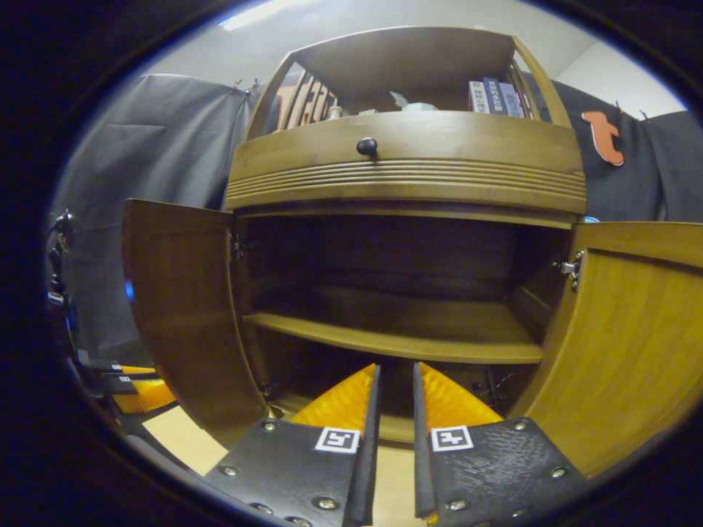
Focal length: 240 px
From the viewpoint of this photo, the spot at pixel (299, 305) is 52.5 cm away.
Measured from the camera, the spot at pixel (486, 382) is 52.8 cm away.
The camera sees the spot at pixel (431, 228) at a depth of 60.5 cm.
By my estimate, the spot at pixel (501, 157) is 20.6 cm from the camera.
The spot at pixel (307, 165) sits 31.5 cm from the camera.
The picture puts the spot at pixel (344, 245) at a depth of 72.1 cm.
